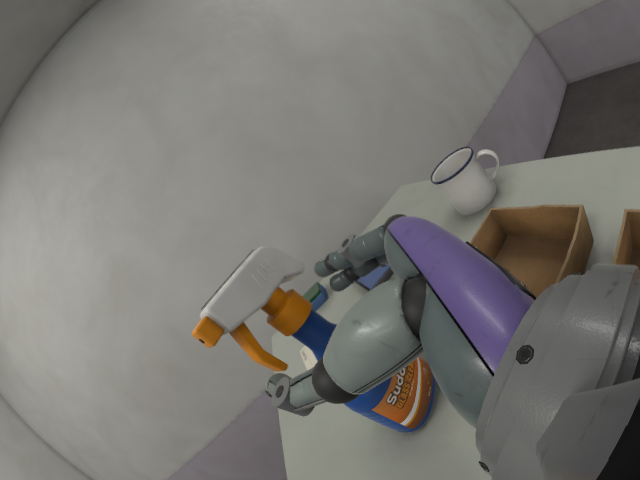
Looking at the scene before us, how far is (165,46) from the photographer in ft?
2.732

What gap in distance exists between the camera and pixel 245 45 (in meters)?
0.912

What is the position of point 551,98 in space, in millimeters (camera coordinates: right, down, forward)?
(1839, -1124, 1323)

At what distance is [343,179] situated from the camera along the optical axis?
3.439 ft

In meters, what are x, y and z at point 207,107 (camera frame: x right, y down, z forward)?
(-0.452, -0.533, 0.912)

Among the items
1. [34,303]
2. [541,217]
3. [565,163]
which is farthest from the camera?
[34,303]

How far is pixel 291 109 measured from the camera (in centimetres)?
98.2

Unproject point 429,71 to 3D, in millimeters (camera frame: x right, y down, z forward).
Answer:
(560, -862, 1091)

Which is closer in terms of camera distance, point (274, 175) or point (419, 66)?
point (274, 175)

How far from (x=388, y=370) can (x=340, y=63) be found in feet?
4.075

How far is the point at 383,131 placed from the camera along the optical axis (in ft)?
3.498

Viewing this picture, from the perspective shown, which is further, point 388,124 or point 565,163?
point 388,124

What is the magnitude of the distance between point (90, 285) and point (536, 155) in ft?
8.536

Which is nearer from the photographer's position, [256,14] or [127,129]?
[127,129]

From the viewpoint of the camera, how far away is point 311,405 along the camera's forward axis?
3.98 inches

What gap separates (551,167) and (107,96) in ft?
4.903

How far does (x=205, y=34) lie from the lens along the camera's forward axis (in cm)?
86.6

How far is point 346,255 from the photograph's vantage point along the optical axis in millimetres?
165

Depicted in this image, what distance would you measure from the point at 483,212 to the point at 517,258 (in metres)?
0.134

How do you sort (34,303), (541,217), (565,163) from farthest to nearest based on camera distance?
(34,303)
(565,163)
(541,217)

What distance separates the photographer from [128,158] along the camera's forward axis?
860 mm

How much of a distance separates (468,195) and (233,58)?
3.526 feet

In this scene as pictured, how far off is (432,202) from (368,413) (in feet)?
1.492
